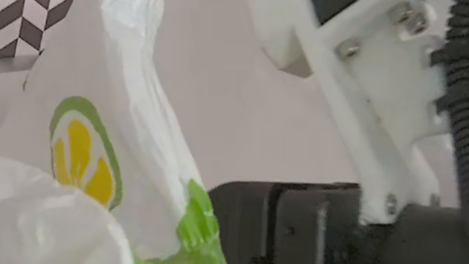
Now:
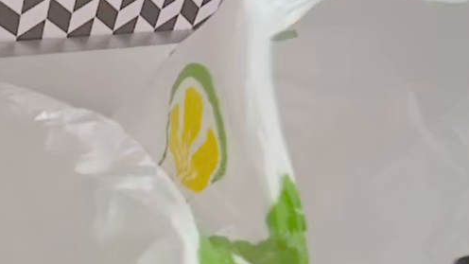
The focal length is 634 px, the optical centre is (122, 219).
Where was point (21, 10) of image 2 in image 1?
out of view
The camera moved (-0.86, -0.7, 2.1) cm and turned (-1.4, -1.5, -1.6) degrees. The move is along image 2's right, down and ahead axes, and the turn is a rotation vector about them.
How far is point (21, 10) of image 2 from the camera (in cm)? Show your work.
In image 1: out of view, so can't triangulate
Estimated depth ≈ 52.3 cm
